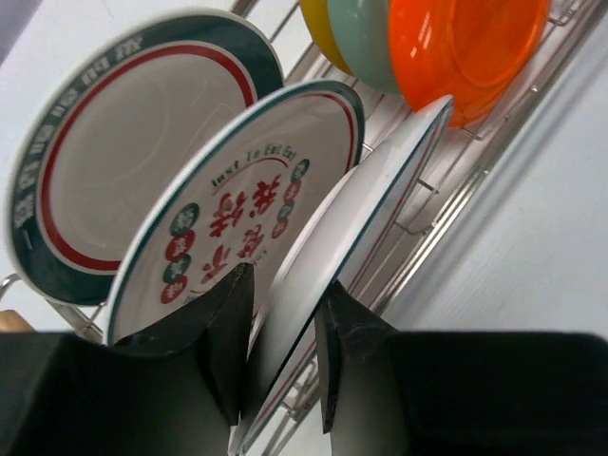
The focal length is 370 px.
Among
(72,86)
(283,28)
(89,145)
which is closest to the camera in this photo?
(72,86)

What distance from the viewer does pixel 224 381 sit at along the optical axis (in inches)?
3.68

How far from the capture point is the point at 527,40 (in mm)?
252

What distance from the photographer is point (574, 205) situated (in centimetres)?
30.5

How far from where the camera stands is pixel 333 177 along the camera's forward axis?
0.26 metres

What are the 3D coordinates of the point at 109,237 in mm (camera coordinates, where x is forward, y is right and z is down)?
(229, -116, 3)

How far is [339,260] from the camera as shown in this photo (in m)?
0.12

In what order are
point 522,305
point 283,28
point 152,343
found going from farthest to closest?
point 283,28, point 522,305, point 152,343

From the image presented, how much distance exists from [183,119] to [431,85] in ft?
0.51

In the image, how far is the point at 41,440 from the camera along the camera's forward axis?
0.03 metres

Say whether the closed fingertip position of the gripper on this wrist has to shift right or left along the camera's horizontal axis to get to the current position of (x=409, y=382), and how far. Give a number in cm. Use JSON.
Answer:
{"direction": "right", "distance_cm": 1.6}

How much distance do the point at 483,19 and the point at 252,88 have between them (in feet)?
0.49

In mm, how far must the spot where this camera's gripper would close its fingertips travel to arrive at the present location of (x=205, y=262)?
72

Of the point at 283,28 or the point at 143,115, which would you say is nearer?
the point at 143,115

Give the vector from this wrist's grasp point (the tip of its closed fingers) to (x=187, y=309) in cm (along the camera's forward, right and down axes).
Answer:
(-5.4, -2.3, 0.3)

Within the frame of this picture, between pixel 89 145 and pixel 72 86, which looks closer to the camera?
pixel 72 86

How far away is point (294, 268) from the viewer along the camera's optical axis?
0.13 meters

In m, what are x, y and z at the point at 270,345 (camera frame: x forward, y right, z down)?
(0.122, -0.009, 0.037)

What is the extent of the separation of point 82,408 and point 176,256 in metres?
0.14

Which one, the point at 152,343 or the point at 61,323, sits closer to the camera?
the point at 152,343

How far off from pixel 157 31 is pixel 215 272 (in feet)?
0.42

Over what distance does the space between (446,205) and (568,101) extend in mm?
135

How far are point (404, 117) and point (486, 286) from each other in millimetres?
164

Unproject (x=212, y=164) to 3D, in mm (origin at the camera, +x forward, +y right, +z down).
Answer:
(151, -34, -27)

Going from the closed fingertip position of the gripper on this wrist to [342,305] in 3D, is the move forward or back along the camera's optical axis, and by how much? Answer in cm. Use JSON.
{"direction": "back", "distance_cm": 5.1}

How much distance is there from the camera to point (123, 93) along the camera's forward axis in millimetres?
177

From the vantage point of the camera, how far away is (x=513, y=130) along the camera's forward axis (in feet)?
1.05
